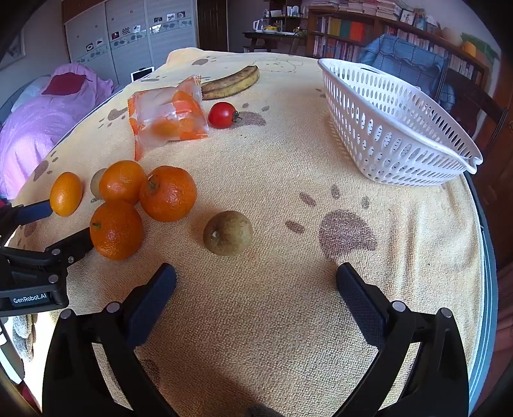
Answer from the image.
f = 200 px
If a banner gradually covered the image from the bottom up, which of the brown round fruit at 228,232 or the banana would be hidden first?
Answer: The brown round fruit
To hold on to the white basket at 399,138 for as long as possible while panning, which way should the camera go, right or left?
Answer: Right
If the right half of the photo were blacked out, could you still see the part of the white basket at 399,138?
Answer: No
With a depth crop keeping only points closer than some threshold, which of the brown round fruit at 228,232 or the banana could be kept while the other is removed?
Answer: The brown round fruit
